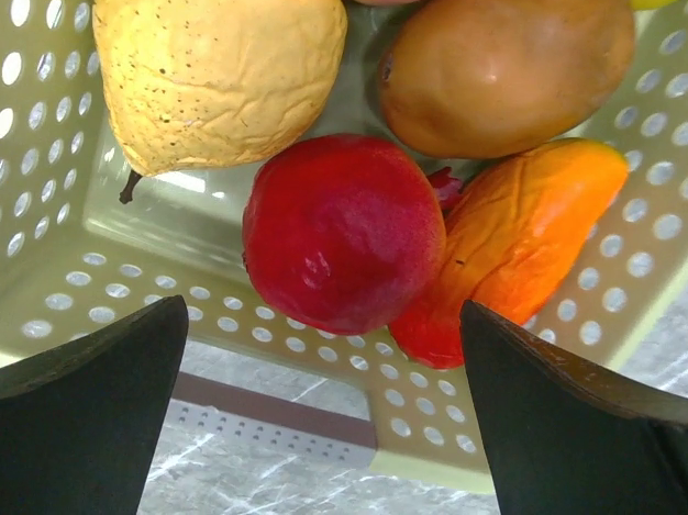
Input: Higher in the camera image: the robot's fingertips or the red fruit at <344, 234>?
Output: The red fruit at <344, 234>.
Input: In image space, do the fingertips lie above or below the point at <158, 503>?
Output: Above.
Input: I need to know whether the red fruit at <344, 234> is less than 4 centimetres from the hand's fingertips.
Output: Yes.
